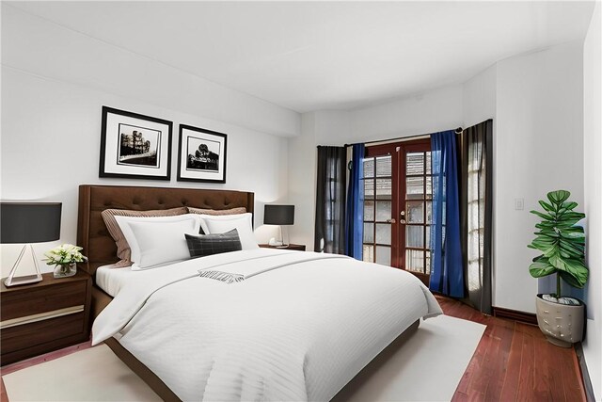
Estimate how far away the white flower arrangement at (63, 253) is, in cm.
248.2
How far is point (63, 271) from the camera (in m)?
2.514
